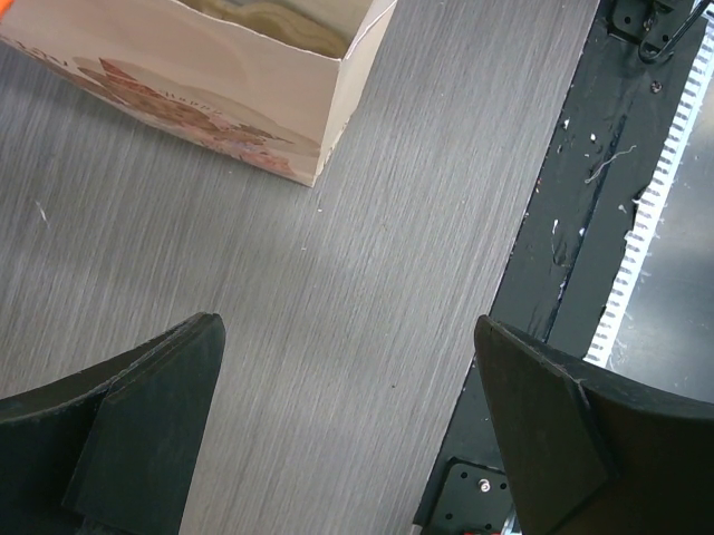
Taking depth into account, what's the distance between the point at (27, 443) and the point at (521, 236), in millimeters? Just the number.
388
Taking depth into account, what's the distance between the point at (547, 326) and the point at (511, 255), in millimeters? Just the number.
74
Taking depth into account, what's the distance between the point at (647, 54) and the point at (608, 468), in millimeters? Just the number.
450
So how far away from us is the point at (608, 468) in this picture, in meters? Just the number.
0.073
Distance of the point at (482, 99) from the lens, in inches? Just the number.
14.9
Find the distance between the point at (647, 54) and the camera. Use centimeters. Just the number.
39.1
